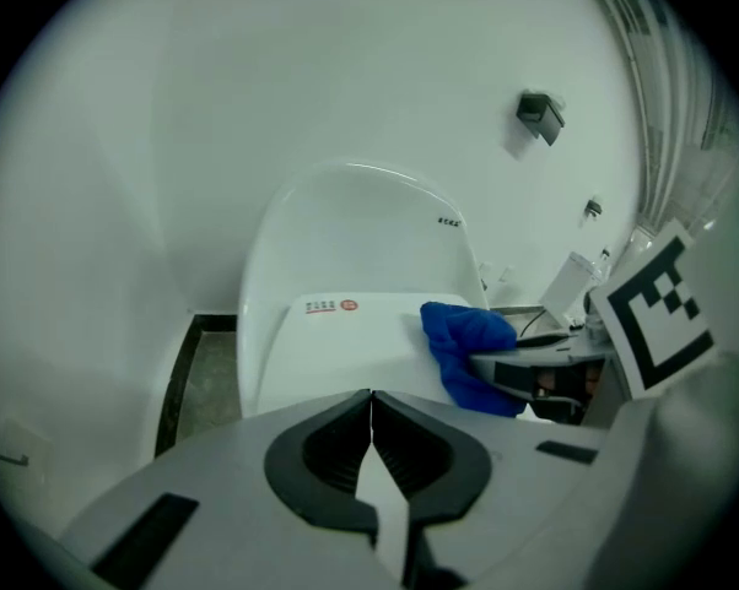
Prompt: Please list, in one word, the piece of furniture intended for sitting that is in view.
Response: Chair

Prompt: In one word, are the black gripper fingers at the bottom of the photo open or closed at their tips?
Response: Closed

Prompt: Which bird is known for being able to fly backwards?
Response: The hummingbird

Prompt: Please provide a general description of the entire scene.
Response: A wrist-mounted or hand-held camera with black gripper fingers faces a white chair standing near pale walls. A crumpled blue cloth is at the right side of the seat, next to another gripper-like device. A black-and-white square marker is visible on the right, and dark fixtures are attached to the wall.

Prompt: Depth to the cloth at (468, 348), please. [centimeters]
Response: 16.0 cm.

